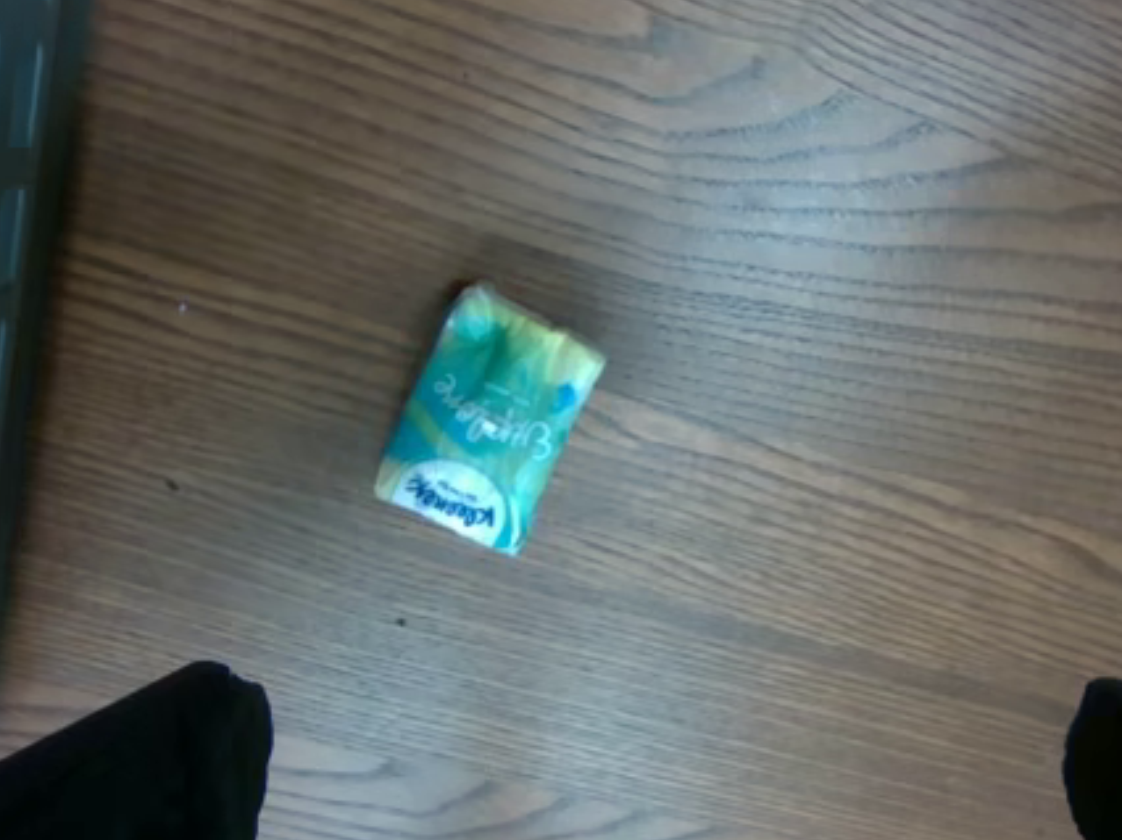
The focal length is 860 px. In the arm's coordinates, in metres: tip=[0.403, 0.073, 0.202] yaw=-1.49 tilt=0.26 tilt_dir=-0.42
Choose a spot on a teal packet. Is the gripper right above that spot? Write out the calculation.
Teal packet: pixel (509, 375)
Going straight down, the gripper lands at: (582, 390)
Error right in the image ≈ -0.023 m
Error up in the image ≈ 0.005 m
Image right, in the arm's axes = (cos(yaw), sin(yaw)) = (cos(-1.49), sin(-1.49)) = (0.081, -0.997)
Image up, in the arm's axes = (-sin(yaw), cos(yaw)) = (0.997, 0.081)
Move = error right × image right + error up × image up = -0.023 × (0.081, -0.997) + 0.005 × (0.997, 0.081) = (0.003, 0.023) m
Goal = tip + move = (0.403, 0.073) + (0.003, 0.023) = (0.406, 0.096) m
Length of the move = √(0.003² + 0.023²) = 0.023 m
Lined up (within 0.02 m)? 0.023 ≥ 0.02, so no
